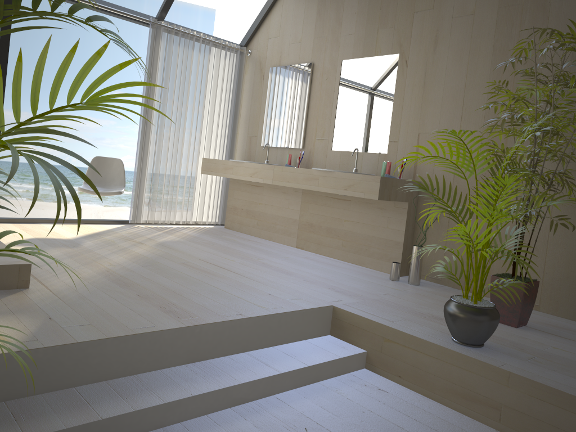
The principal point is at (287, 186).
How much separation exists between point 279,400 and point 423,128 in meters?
2.60

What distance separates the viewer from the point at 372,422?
2.07 meters

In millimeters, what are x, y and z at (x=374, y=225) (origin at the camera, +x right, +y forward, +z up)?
(728, 4174, -333)

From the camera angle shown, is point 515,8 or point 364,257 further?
point 364,257

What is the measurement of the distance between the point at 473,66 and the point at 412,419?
265 centimetres

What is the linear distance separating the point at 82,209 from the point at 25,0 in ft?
19.2

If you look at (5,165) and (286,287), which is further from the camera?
(5,165)

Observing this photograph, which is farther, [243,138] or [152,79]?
[243,138]

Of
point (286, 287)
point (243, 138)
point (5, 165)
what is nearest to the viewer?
point (286, 287)

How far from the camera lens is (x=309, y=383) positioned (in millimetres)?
2369

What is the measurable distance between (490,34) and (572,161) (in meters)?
1.13

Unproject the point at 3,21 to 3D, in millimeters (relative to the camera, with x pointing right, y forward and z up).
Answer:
(-578, 1013, 334)

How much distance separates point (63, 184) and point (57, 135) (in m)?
1.39

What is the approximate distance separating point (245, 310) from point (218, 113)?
3421 millimetres

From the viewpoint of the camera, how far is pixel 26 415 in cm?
165

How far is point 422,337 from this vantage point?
2.44 meters

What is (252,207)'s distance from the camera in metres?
5.39

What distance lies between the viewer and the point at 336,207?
4502 millimetres

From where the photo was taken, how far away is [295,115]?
16.9 feet

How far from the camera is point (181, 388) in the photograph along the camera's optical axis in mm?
1972

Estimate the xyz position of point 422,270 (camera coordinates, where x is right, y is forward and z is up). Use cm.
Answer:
(107, 397, -67)

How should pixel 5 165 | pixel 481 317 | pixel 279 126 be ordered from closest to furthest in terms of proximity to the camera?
pixel 481 317
pixel 279 126
pixel 5 165

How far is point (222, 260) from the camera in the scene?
379cm
